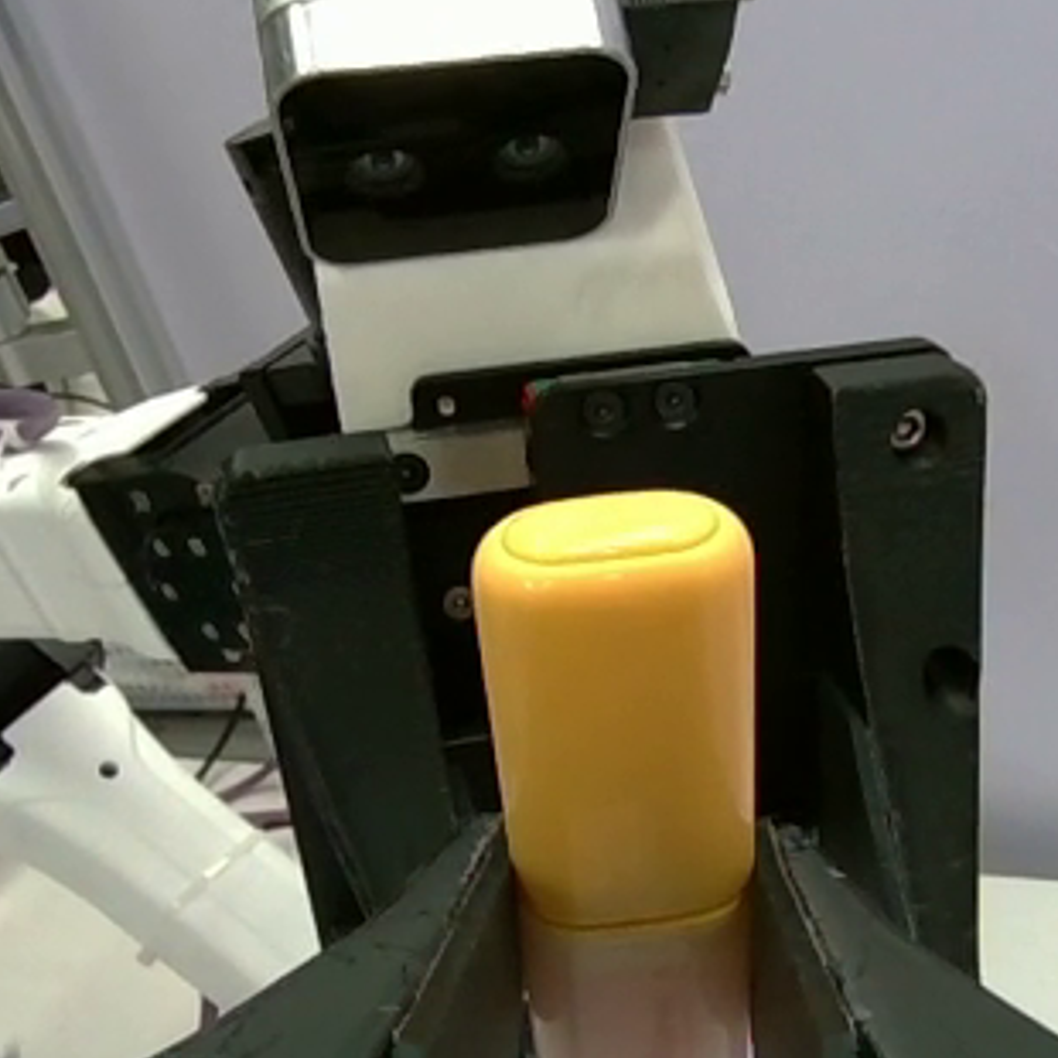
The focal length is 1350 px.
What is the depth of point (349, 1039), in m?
0.084
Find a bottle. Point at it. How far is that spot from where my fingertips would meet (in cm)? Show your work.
Where the fingertips would meet: pixel (633, 845), depth ≈ 14.9 cm
Bottle: pixel (612, 595), depth ≈ 11.4 cm
Ahead = object depth − fingertip depth = 11.4 − 14.9 = -3.5 cm
Right of the fingertips ≈ -0.2 cm
Down from the fingertips ≈ -2.6 cm
Total distance = √(ahead² + right² + down²) = √((-3.5)² + (-0.2)² + (-2.6)²) = 4.4 cm
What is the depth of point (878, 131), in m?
0.517
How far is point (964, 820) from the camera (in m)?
0.181
